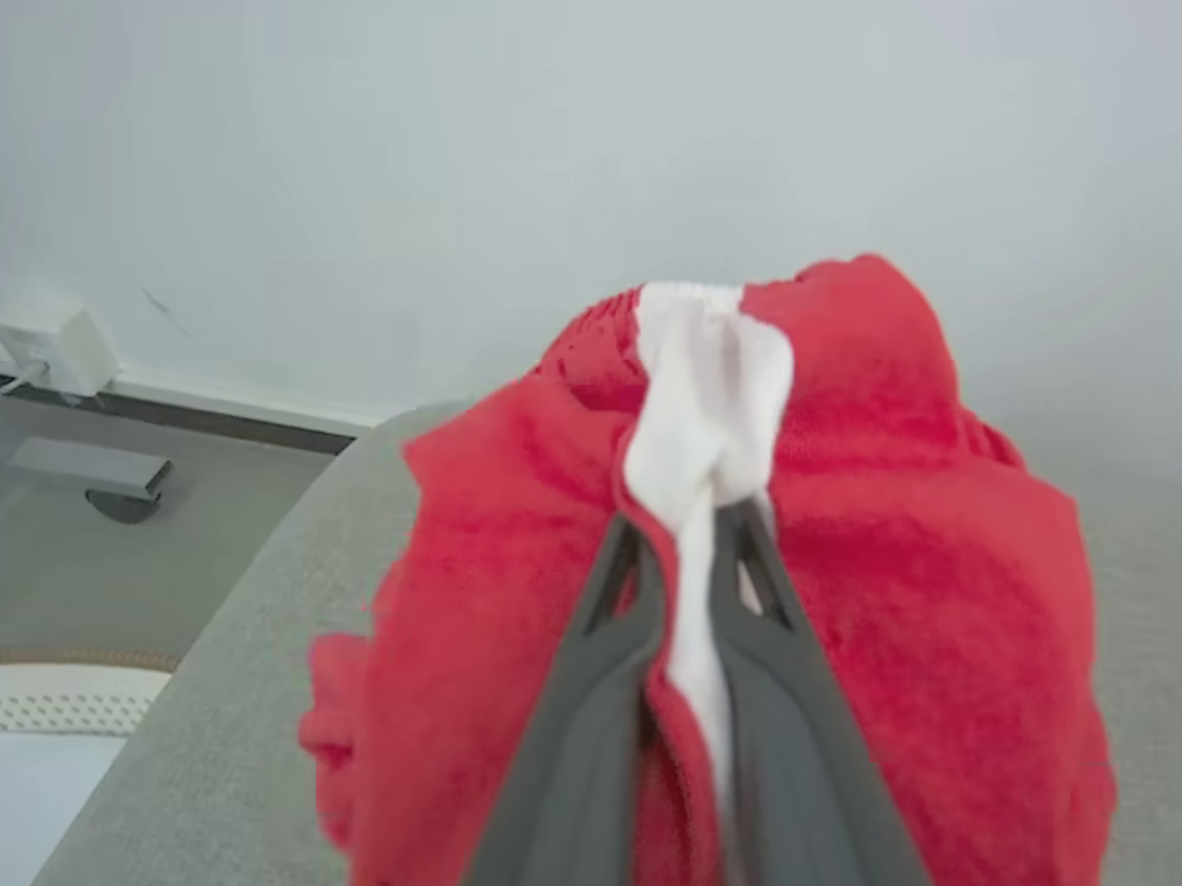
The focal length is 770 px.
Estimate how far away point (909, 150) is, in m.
0.492
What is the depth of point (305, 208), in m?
0.618
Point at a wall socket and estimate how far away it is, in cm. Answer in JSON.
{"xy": [49, 333], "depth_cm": 73.5}
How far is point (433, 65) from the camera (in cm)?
51.4
